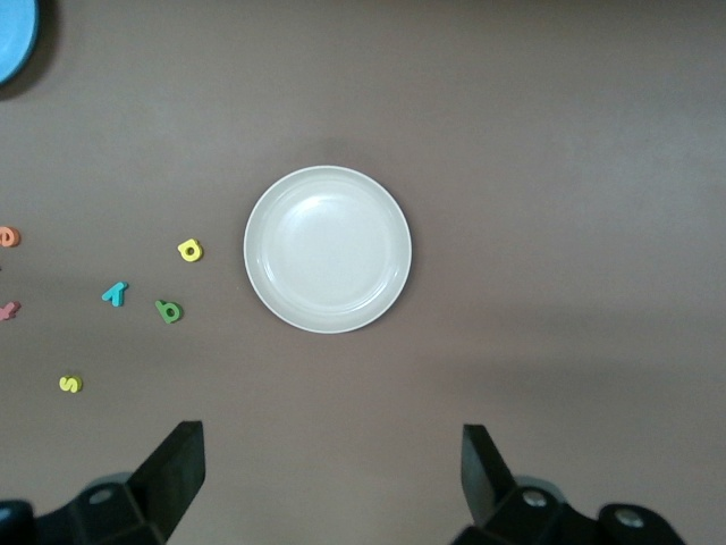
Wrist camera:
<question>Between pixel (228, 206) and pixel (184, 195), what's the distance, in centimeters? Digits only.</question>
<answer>5.7</answer>
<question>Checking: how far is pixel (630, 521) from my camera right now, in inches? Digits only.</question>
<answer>3.7</answer>
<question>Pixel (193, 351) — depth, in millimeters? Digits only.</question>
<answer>571</answer>
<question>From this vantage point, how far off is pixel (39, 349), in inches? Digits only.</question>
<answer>22.9</answer>
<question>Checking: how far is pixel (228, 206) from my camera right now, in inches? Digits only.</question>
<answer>21.3</answer>
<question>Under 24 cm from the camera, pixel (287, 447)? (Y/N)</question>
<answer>N</answer>
